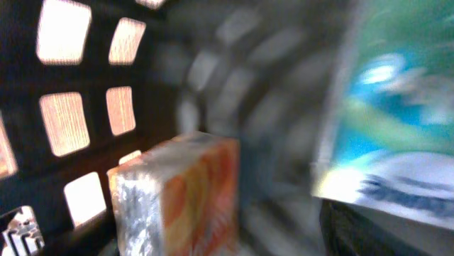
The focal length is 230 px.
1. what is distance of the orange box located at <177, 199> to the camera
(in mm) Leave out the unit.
68
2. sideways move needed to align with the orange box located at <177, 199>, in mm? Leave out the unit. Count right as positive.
-14
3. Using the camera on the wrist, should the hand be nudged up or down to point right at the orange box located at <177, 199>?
up
